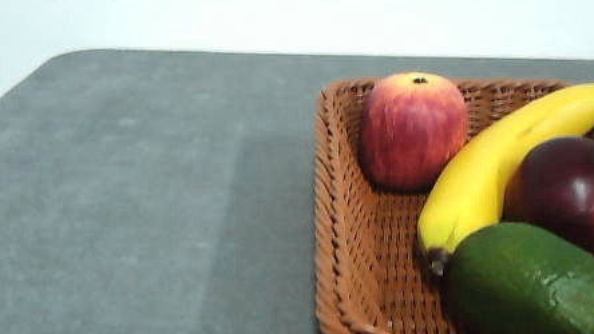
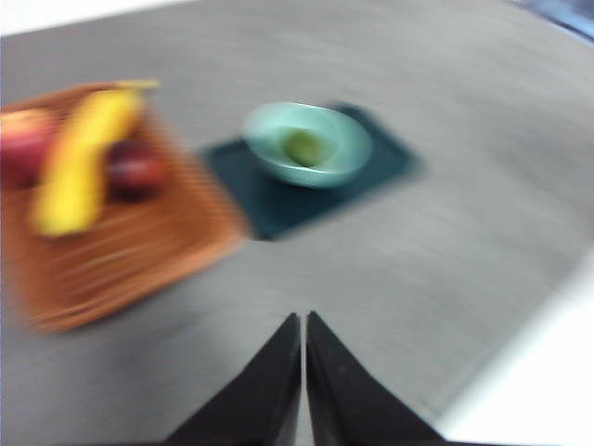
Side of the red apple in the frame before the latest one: right.
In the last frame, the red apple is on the left.
